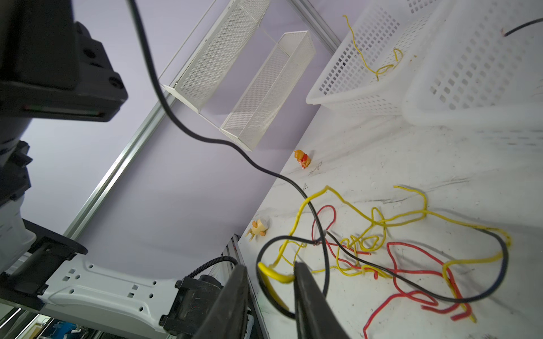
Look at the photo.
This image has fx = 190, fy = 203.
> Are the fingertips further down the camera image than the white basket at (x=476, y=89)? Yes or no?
yes
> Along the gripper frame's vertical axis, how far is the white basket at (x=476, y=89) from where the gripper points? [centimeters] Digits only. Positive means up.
6.2
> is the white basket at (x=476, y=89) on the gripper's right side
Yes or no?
yes
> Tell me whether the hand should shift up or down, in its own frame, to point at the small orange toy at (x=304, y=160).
down
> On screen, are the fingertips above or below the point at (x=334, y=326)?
above
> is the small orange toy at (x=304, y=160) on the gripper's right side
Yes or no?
yes
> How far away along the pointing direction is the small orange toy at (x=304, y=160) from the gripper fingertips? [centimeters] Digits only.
39.0
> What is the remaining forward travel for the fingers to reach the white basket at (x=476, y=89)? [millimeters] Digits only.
157
